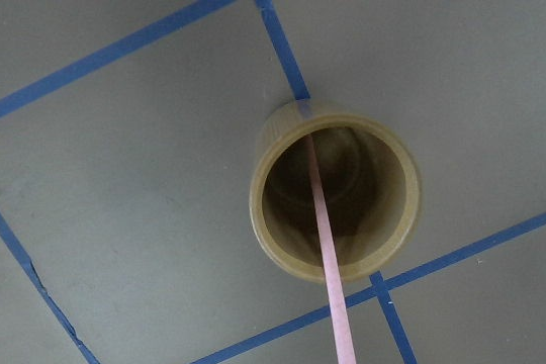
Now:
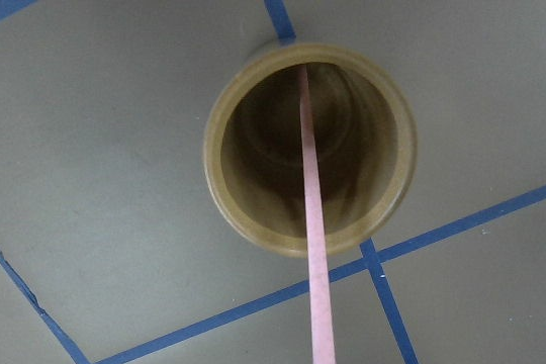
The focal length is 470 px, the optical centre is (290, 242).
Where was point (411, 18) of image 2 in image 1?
[407, 80]
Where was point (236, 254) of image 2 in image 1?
[257, 286]
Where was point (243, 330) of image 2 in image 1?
[263, 356]
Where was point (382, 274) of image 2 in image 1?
[390, 301]
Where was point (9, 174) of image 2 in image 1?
[57, 219]
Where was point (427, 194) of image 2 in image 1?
[427, 229]
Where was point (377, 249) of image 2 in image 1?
[384, 278]
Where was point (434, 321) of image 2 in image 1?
[438, 343]
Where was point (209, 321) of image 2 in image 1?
[233, 348]
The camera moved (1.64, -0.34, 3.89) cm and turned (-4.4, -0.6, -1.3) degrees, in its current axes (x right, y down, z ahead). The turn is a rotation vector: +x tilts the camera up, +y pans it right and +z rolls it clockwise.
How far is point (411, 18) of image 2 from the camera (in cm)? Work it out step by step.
Same point in image 1: (407, 80)
Lens distortion: small
Without the rotation = (407, 80) rotated by (4.4, 0.6, 1.3) degrees = (420, 41)
Disparity in y = 41 - 18 = 23 px
Pixels from centre = 41 - 242 = -201 px
Depth = (focal length · move down - pixels from centre · move ahead) / disparity = (470 · (-0.34) - (-201) · 3.89) / 23 = (-159.8 - (-781.89)) / 23 = 622.09 / 23 = 27.0 cm
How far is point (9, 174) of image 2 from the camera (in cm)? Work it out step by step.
Same point in image 1: (57, 219)
Lens distortion: small
Without the rotation = (57, 219) rotated by (4.4, 0.6, 1.3) degrees = (62, 178)
Disparity in x = 62 - 9 = 53 px
Pixels from centre = 62 - 290 = -228 px
Depth = (focal length · move right - pixels from centre · move ahead) / disparity = (470 · 1.64 - (-228) · 3.89) / 53 = (770.8 - (-886.92)) / 53 = 1657.72 / 53 = 31.3 cm
